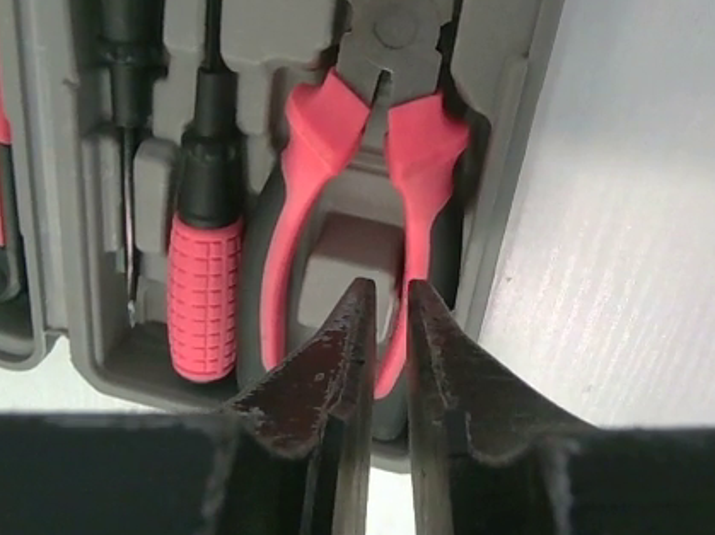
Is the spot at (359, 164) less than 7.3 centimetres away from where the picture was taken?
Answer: no
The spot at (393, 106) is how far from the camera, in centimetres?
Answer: 15.2 centimetres or so.
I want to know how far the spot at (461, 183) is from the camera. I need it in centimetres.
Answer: Around 16.2 centimetres.
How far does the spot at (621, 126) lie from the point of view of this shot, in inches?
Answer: Roughly 6.4 inches.
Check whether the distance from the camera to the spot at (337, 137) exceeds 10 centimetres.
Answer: yes
